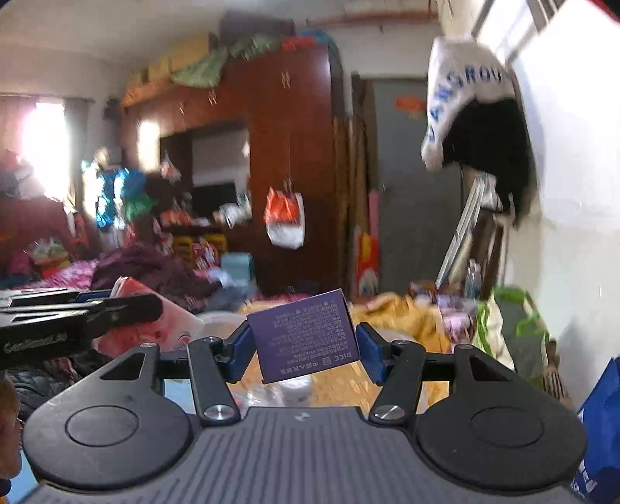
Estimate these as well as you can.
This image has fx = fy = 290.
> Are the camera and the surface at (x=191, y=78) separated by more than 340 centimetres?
no
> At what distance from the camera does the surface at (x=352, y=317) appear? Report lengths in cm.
111.2
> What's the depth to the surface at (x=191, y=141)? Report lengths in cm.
311.2
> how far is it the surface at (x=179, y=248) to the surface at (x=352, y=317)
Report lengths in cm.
222.7
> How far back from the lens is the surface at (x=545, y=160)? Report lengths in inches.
28.7
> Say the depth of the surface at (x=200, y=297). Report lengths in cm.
148.8
